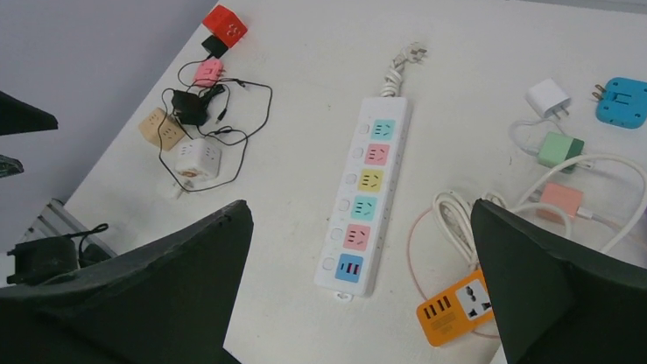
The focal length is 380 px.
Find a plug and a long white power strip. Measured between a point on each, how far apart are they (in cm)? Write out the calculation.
Plug: at (547, 99), depth ≈ 51.0 cm
Long white power strip: at (356, 228), depth ≈ 51.8 cm
Offset across the image ≈ 31.3 cm
Depth offset = 51.8 - 51.0 = 0.8 cm
Total distance = sqrt(offset across the image^2 + depth offset^2) = sqrt(31.3^2 + 0.8^2) = 31.3 cm
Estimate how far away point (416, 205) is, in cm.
53.5
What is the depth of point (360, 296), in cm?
48.5
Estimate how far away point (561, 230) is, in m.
0.455
